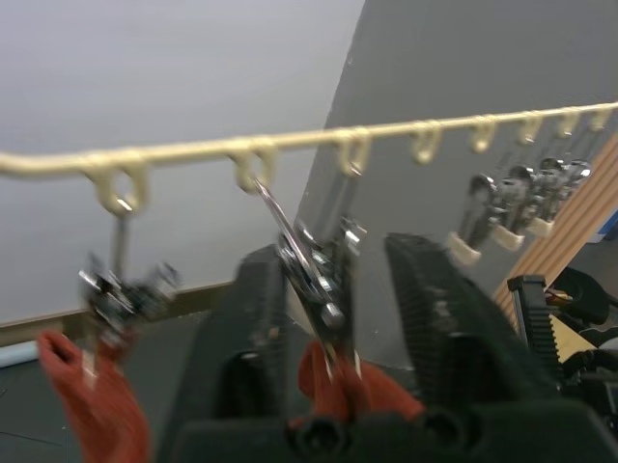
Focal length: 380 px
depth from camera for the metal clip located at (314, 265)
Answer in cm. approx. 9.5 cm
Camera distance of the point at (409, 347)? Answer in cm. approx. 7.9 cm
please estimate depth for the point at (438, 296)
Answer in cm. approx. 7.4 cm
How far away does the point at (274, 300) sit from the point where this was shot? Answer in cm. approx. 7.8 cm
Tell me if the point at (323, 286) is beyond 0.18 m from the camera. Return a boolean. false
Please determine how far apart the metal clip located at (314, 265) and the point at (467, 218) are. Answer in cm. approx. 12.2 cm
